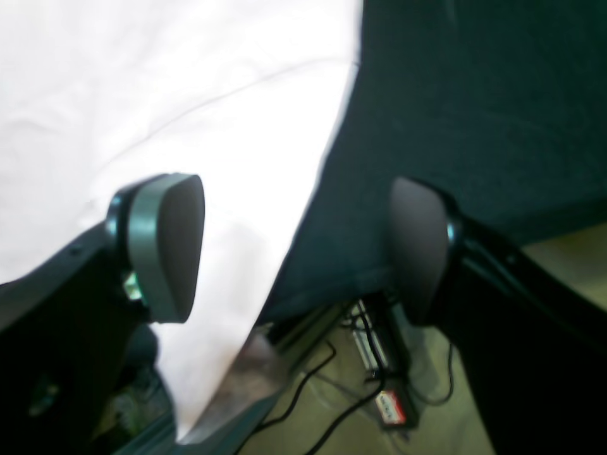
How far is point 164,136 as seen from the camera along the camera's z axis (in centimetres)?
21.5

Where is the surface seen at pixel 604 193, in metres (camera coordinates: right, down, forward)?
(0.123, -0.014, 0.145)

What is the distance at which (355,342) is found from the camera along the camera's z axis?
2.902 ft

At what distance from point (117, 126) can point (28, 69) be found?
0.359ft

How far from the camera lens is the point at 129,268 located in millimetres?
75

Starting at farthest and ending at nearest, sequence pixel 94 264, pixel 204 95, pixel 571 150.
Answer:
pixel 204 95 → pixel 571 150 → pixel 94 264

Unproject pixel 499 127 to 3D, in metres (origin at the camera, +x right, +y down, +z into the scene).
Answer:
(0.086, -0.044, 0.154)

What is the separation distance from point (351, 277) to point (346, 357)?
796 millimetres

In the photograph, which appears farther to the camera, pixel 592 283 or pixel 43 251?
pixel 592 283

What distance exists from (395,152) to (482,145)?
0.038 metres

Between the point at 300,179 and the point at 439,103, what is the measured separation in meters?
0.076

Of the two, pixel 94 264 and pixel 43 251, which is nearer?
pixel 94 264

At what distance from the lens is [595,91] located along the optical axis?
0.465 ft

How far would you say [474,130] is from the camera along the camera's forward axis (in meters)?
0.157

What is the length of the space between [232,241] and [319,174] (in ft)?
0.213

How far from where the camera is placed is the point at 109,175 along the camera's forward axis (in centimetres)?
23.2

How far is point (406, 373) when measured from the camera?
85.7 cm

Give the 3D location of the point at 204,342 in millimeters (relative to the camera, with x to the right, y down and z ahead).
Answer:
(-60, 69, 207)

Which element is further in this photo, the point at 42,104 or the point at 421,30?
the point at 42,104

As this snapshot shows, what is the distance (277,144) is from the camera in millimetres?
189

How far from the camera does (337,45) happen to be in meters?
0.175

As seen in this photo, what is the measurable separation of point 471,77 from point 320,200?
0.088 m

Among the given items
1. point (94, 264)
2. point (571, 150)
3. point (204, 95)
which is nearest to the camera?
point (94, 264)
